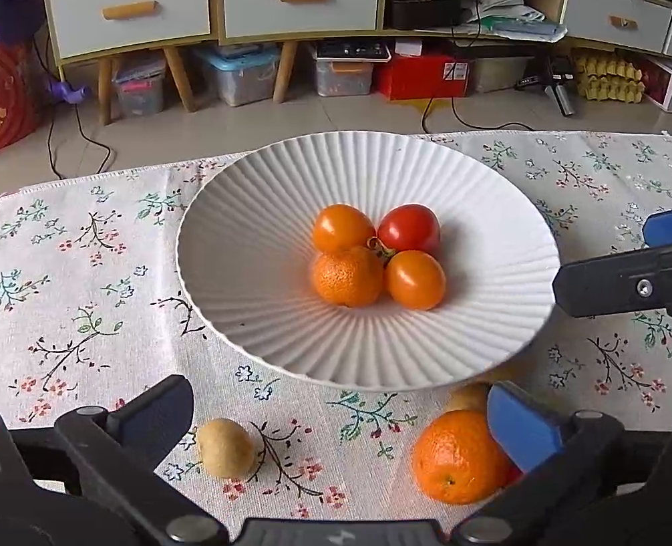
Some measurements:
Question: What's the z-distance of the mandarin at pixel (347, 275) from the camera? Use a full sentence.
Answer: From the lens, the mandarin at pixel (347, 275) is about 25.2 cm away.

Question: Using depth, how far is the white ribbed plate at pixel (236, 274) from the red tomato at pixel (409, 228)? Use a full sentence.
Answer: A straight line from the white ribbed plate at pixel (236, 274) to the red tomato at pixel (409, 228) would be 9.9 cm long.

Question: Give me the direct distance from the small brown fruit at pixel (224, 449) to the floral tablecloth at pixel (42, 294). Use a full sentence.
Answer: The estimated distance from the floral tablecloth at pixel (42, 294) to the small brown fruit at pixel (224, 449) is 17.3 cm.

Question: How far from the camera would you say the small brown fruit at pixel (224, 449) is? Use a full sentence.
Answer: The distance between the lens and the small brown fruit at pixel (224, 449) is 19.7 cm.

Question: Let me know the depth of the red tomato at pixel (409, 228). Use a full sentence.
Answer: The distance from the camera to the red tomato at pixel (409, 228) is 27.7 cm.

